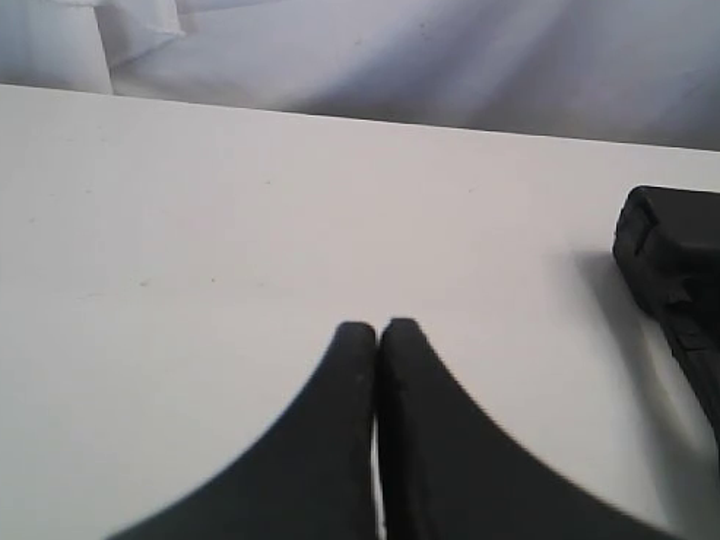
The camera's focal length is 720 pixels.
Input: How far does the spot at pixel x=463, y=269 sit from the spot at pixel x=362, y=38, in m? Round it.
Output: roughly 0.43 metres
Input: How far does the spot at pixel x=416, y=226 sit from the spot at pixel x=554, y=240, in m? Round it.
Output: roughly 0.10 metres
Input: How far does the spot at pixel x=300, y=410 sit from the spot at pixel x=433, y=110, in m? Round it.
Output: roughly 0.82 metres
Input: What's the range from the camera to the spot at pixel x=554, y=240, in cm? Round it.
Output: roughly 52 centimetres
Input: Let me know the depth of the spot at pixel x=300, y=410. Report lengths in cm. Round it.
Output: roughly 9 centimetres
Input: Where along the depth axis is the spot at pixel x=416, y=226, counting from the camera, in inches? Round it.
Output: roughly 21 inches
